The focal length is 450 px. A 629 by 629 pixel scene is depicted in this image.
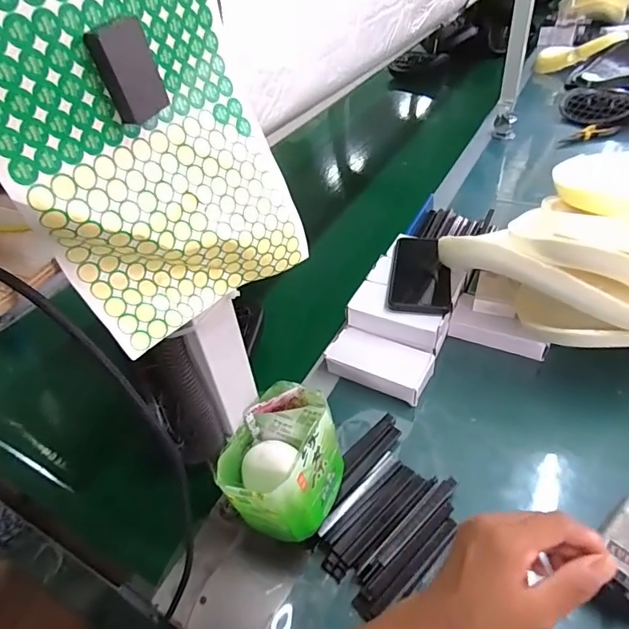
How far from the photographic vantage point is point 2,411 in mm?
820

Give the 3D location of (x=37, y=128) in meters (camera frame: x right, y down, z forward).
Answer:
(-0.114, -0.077, 0.187)

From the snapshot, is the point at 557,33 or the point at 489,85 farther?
the point at 489,85

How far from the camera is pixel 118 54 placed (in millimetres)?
195

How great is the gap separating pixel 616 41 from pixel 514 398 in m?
1.446

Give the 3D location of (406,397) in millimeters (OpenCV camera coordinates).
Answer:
(109, 99, 540)

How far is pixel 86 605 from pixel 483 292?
4.119 ft

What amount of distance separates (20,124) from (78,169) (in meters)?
0.028

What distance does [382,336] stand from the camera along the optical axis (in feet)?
1.935

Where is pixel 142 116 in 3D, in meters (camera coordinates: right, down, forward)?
(-0.081, -0.094, 0.215)

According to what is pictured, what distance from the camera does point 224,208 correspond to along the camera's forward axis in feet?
0.884

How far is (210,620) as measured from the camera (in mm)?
402

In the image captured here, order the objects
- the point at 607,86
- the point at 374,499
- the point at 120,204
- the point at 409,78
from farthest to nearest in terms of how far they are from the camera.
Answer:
the point at 409,78 > the point at 607,86 > the point at 374,499 > the point at 120,204

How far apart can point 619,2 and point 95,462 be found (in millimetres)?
2566

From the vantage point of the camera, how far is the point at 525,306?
57.8 centimetres

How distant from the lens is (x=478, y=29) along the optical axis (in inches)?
75.15

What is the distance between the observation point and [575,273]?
1.671 ft

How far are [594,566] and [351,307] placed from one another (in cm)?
37.8

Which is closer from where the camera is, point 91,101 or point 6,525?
point 91,101

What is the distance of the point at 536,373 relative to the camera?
0.584 m

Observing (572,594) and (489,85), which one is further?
(489,85)

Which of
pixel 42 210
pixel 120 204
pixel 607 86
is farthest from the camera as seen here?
pixel 607 86

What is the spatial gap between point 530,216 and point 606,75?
3.463 ft
